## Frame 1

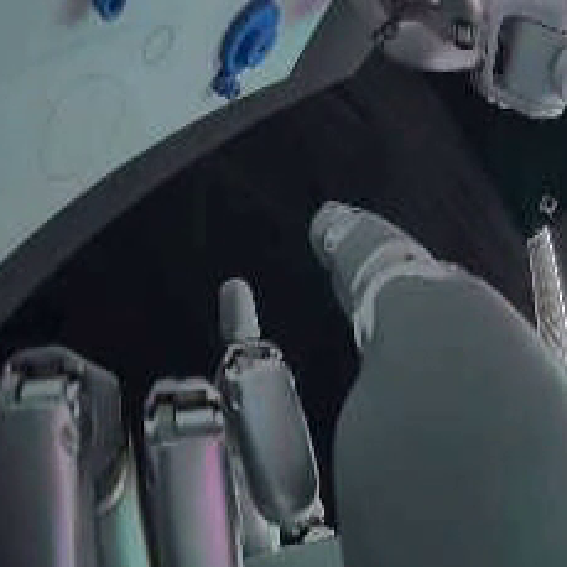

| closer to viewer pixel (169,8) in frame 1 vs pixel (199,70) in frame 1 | pixel (169,8) in frame 1 |
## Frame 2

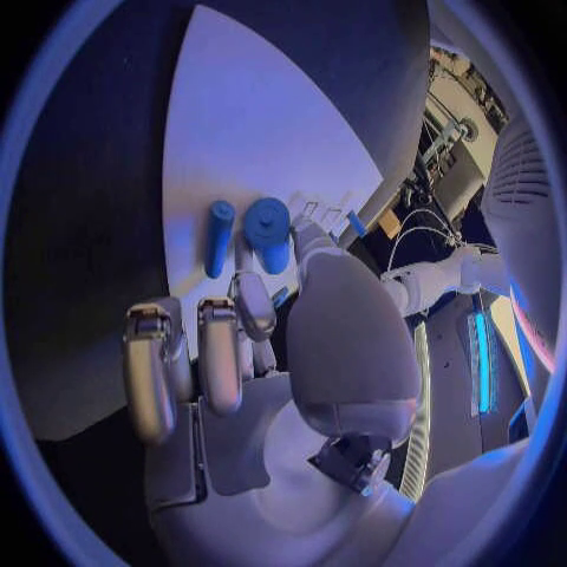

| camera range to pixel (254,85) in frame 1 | 37.9 cm |
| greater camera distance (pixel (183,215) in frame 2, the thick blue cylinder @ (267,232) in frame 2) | the thick blue cylinder @ (267,232) in frame 2 |
